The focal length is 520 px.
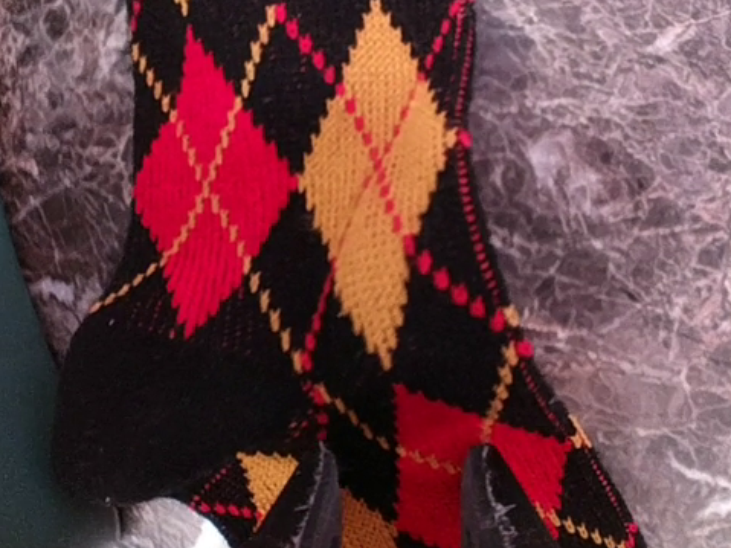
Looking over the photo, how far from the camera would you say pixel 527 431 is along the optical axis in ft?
0.290

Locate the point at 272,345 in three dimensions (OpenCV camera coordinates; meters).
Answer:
(-0.017, 0.013, 0.095)

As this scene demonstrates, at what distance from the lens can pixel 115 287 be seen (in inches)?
3.97

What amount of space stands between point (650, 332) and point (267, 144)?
0.265 feet

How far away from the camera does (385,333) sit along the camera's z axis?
9.1 cm

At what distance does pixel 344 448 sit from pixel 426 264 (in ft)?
0.123

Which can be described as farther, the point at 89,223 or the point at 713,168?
the point at 89,223

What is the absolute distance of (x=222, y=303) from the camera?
96mm

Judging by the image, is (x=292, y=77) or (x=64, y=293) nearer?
(x=292, y=77)

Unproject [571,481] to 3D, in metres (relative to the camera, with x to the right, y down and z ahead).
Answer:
(0.038, 0.040, 0.089)

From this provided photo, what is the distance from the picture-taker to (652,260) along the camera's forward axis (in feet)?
0.293

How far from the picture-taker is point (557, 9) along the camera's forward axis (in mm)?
88

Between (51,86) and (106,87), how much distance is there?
0.061 ft

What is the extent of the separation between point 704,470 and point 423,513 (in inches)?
2.39

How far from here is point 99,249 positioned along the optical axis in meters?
0.107

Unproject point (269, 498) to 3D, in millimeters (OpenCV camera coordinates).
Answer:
(-20, 45, 99)

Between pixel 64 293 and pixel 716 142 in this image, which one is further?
pixel 64 293

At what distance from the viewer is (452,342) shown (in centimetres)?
9.0

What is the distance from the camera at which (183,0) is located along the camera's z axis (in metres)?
0.088

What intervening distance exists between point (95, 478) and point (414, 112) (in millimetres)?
95

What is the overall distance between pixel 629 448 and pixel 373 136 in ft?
0.259
